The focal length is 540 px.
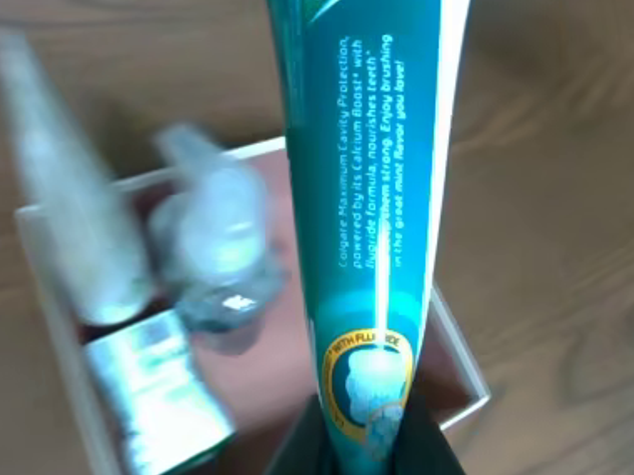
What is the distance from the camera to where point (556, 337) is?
1.402 ft

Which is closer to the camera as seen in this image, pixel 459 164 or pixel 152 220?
pixel 152 220

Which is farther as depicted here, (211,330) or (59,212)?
(211,330)

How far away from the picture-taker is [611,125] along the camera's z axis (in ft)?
1.755

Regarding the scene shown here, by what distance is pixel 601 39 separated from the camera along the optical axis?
0.585 m

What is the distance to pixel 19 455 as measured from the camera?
0.320 metres

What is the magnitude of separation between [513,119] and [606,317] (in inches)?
7.87

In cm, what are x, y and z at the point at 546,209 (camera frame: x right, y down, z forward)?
(20.6, -2.5, 47.3)

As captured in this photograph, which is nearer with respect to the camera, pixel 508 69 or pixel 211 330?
pixel 211 330

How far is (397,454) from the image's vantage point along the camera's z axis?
76 mm

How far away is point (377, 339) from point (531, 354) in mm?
391

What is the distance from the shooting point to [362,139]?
0.197ft

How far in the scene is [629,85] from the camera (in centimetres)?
56.5

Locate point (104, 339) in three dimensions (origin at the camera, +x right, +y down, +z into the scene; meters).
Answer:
(-0.120, 0.058, 0.316)

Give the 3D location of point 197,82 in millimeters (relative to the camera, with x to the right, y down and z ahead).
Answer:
(-96, -125, 442)

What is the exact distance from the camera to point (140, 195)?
0.303m

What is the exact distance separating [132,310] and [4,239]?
12.8 centimetres

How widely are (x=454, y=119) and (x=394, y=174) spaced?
45.5 centimetres

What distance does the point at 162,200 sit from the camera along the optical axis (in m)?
0.311

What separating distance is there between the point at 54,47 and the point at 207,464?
327 mm

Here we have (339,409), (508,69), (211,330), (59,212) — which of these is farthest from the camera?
(508,69)

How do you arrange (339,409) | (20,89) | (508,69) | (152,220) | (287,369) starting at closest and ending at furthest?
(339,409), (152,220), (287,369), (20,89), (508,69)

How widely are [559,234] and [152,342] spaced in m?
0.348
